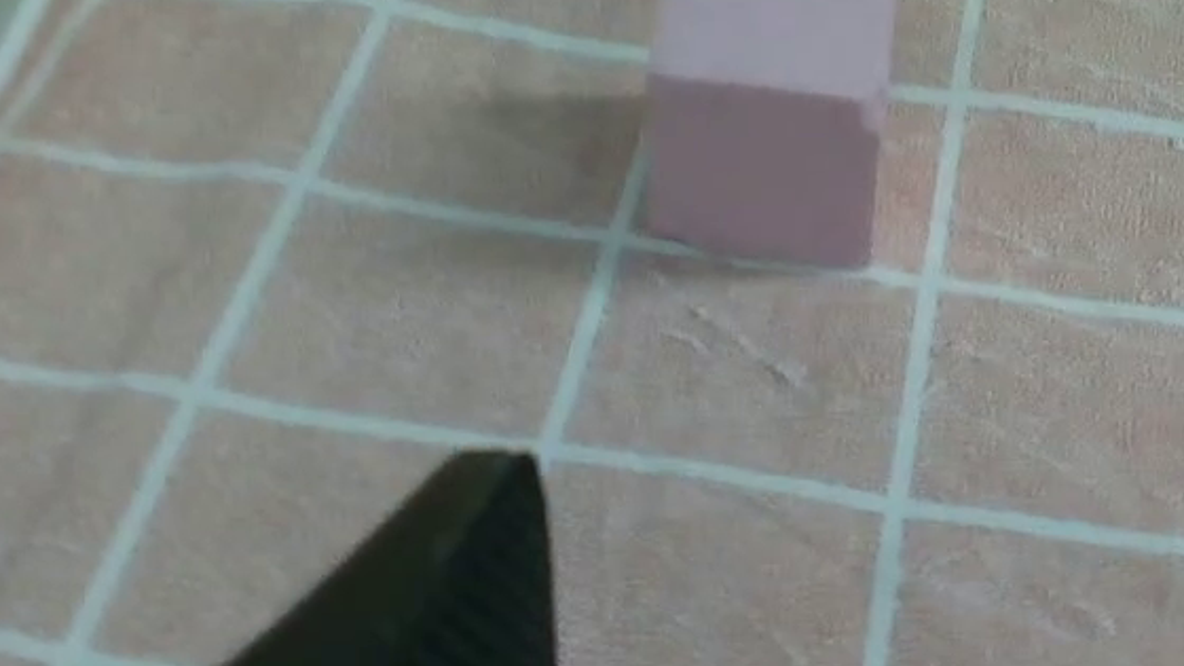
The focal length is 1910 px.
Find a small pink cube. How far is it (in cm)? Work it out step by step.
Position in the image: (777, 3)
Opposite edges: (650, 84), (887, 109)
Size in pixels = sqrt((887 - 650)^2 + (109 - 84)^2) = 238 px
Real size: about 3.4 cm
Depth = focal length * real size / size in pixels = 1910 * 3.4 / 238 = 27.3 cm
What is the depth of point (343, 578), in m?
0.098
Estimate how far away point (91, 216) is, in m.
0.288
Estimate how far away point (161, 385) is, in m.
0.267
